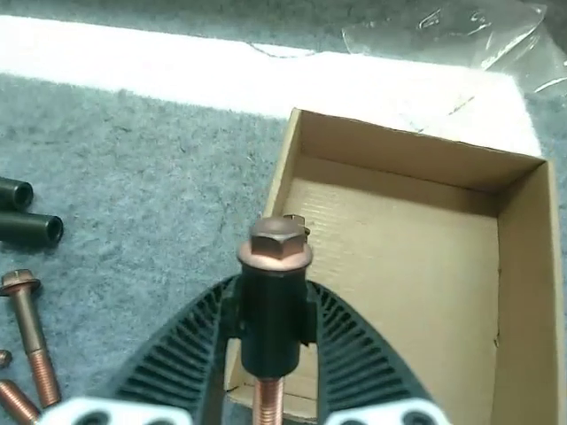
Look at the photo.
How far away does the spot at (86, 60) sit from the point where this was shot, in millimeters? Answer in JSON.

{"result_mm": 292}

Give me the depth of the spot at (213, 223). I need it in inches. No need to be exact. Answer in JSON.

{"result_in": 10}

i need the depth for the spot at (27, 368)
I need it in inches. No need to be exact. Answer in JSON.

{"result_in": 8}

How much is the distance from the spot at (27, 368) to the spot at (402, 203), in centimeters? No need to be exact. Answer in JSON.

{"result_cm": 24}

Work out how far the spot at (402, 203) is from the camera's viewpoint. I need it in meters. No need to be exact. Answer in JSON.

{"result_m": 0.26}

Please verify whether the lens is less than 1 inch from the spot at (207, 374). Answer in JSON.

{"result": false}

